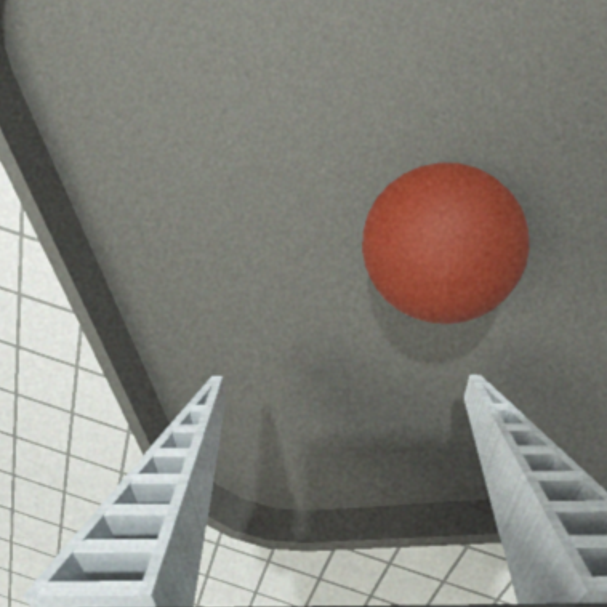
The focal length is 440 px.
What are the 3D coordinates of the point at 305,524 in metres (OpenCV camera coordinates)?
(0.001, 0.086, 0.185)

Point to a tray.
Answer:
(349, 50)

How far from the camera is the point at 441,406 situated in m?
0.156

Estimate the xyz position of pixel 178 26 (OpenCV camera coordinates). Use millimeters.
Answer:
(-33, -74, 113)

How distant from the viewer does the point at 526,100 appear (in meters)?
0.108

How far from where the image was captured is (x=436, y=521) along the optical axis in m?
0.171

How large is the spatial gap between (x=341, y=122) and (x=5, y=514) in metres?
0.241

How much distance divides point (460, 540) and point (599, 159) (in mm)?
134

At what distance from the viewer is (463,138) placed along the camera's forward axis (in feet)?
0.376

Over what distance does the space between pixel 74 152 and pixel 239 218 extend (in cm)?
5.4

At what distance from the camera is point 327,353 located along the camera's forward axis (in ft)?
0.505

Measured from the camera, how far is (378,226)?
0.100m

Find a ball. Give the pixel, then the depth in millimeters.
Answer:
(446, 242), 90 millimeters

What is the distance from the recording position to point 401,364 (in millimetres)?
151

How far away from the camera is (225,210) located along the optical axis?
5.34 inches
